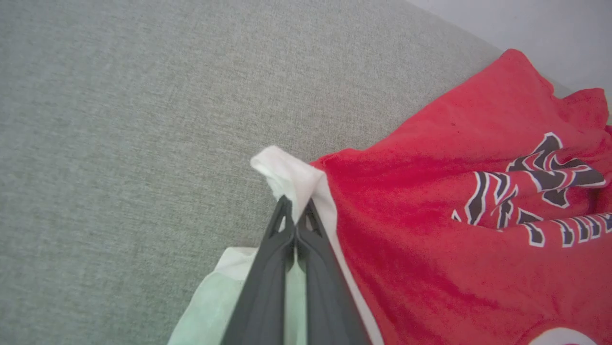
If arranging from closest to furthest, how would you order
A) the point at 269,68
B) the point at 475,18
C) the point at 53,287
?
the point at 53,287, the point at 269,68, the point at 475,18

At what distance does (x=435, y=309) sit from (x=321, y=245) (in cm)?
8.8

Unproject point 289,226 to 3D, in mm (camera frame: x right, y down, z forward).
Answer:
(-5, 21, 83)

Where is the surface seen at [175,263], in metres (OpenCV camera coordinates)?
(-0.057, 0.043, 0.105)

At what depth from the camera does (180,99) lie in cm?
13.3

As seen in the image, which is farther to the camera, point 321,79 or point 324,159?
point 321,79

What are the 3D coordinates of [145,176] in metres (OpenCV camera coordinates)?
(-0.077, 0.005, 0.114)

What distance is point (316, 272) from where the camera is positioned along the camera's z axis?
66 millimetres

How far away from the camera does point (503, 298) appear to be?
0.13 m

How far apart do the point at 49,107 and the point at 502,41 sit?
24.80 inches

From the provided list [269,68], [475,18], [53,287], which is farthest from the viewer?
[475,18]

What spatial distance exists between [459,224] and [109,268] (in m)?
0.18

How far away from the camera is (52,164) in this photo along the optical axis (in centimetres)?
10.7

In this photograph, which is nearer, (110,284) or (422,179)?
(110,284)

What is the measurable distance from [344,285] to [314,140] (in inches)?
3.72

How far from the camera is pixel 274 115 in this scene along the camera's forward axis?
143 millimetres

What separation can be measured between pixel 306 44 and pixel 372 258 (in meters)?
0.15

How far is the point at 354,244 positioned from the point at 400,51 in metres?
0.18

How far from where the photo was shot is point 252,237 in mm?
116

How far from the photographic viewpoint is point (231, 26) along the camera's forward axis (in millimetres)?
166

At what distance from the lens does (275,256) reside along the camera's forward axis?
0.233 feet

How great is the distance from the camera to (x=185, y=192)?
11.5 centimetres

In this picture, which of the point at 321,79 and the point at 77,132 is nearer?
the point at 77,132
